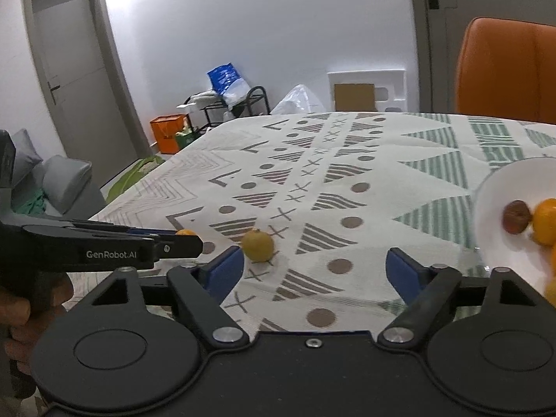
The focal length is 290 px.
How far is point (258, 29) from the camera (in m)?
1.660
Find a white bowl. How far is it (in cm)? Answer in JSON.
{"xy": [533, 179], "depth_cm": 20.5}
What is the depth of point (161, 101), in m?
2.308
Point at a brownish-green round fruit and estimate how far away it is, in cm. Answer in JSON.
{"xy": [256, 243], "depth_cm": 22.2}
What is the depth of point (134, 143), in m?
2.447
